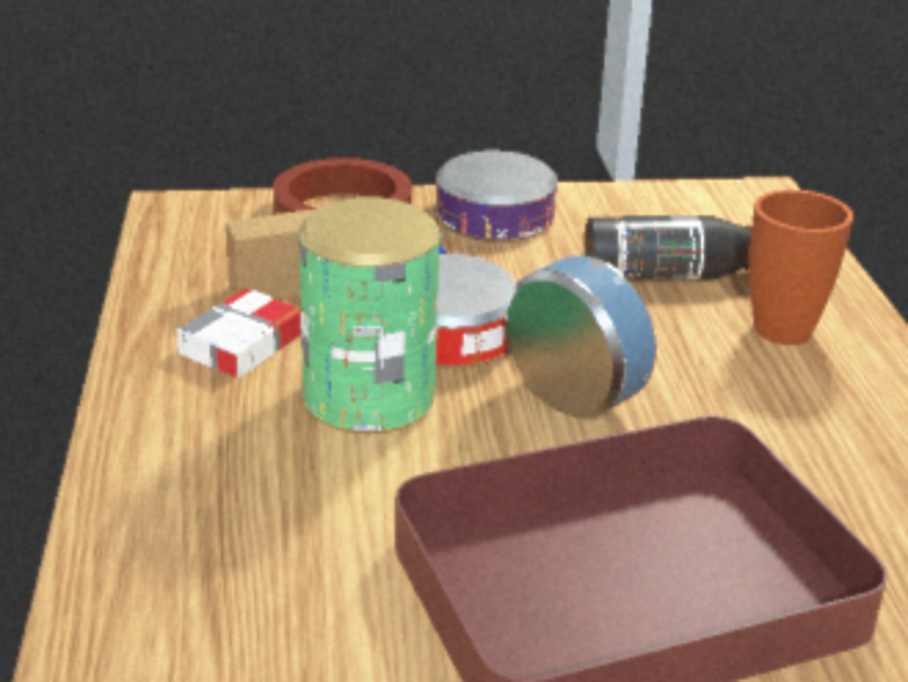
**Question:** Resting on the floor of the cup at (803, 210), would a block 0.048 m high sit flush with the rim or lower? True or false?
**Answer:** true

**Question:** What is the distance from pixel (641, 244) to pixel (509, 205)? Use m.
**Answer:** 0.101 m

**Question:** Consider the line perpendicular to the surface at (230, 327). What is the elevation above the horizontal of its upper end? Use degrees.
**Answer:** 90°

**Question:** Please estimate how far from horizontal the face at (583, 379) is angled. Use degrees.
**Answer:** 90°

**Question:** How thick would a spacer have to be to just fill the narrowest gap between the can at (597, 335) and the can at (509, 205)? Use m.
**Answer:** 0.150 m

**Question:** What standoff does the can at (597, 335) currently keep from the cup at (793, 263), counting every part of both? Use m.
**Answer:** 0.110 m

